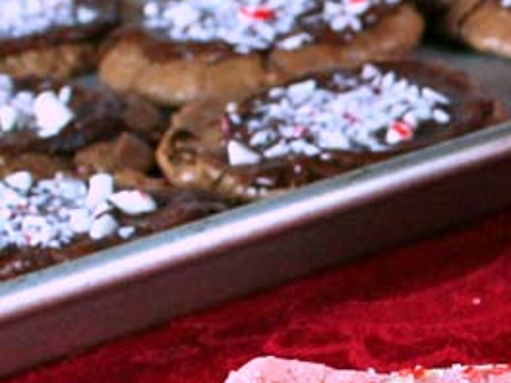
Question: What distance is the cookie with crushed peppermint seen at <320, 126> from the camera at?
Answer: About 74.6 centimetres.

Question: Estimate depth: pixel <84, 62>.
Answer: About 83.4 centimetres from the camera.

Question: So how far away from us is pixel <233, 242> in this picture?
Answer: That's 64.4 centimetres.

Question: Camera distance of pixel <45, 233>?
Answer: Its depth is about 69.0 centimetres.

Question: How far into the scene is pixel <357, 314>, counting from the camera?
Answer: It's 65.9 centimetres away.

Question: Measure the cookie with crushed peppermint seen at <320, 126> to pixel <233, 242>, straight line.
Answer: 10.6 centimetres or so.

